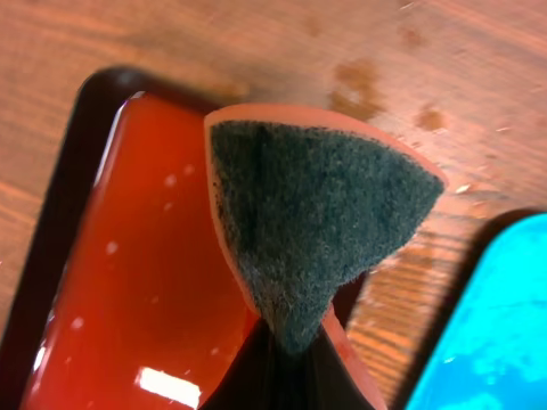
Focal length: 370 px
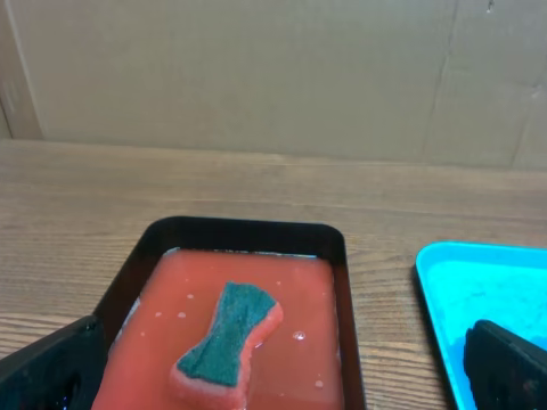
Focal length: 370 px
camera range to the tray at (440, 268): 0.364 metres
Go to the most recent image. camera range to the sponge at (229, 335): 0.263 metres
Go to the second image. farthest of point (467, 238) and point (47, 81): point (47, 81)
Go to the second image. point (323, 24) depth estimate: 0.525 metres
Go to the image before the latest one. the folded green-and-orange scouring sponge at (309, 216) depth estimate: 0.076 metres
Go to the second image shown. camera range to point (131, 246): 0.400 metres
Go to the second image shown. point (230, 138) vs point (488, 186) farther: point (230, 138)
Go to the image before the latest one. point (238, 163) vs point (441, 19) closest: point (238, 163)
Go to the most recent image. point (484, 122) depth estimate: 0.562 metres
